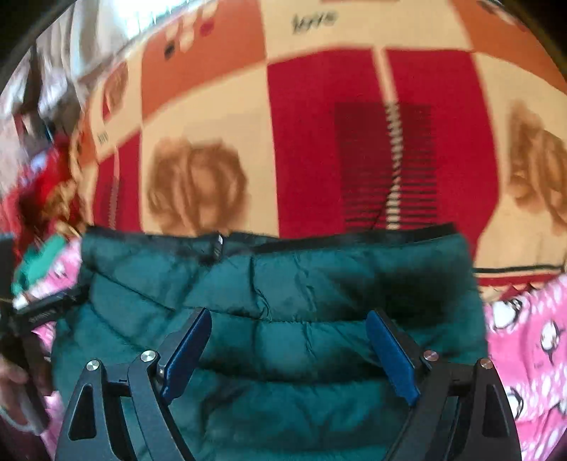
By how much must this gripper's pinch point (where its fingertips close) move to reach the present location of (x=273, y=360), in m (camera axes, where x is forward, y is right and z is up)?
(0.012, -0.010, -0.041)

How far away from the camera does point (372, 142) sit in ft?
0.631

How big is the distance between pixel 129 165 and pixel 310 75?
36.8 centimetres

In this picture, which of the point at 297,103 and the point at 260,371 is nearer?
the point at 260,371

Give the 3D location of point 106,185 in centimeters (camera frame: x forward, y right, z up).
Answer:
(38.0, -43.4, 15.7)

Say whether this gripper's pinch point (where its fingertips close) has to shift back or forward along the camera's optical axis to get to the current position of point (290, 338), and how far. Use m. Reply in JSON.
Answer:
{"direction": "forward", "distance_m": 0.021}

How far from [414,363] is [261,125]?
0.842ft

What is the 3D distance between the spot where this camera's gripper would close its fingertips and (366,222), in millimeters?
137

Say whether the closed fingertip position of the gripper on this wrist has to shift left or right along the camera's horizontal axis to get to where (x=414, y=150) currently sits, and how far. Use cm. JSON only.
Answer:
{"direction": "right", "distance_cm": 13.2}

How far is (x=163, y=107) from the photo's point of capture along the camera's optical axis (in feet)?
0.841

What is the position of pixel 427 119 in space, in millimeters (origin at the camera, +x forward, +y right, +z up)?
(163, 149, 138)

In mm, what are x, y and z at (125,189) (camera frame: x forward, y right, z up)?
(346, -325, 125)

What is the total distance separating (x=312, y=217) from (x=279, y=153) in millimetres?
81

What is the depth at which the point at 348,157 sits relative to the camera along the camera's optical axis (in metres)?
0.205

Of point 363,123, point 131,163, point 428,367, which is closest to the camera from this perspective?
point 428,367

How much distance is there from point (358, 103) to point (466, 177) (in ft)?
0.466

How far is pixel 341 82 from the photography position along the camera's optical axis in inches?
7.02

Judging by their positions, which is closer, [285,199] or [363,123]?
[363,123]

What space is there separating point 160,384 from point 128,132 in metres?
0.470

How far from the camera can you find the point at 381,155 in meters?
0.193

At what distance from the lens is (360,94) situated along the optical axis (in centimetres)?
17.8

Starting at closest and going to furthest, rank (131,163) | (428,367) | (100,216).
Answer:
1. (428,367)
2. (131,163)
3. (100,216)

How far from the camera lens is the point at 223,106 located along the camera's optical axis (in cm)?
22.7

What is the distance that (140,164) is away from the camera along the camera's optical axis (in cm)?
31.0

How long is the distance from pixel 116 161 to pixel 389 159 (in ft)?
1.728

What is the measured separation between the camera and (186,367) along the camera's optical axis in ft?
0.261

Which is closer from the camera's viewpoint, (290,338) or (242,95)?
(290,338)
